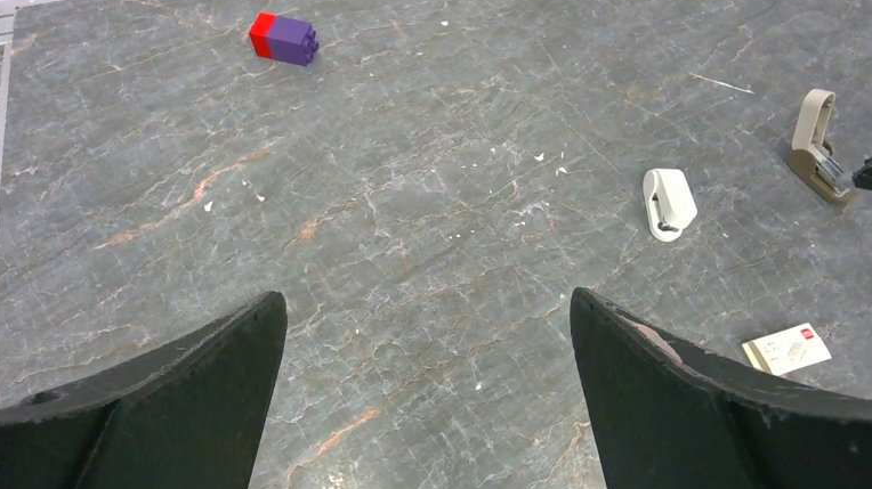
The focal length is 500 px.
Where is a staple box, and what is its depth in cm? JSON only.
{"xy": [786, 350], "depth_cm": 38.6}
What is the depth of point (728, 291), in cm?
42.4
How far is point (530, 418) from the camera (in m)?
0.38
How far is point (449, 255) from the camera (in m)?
0.43
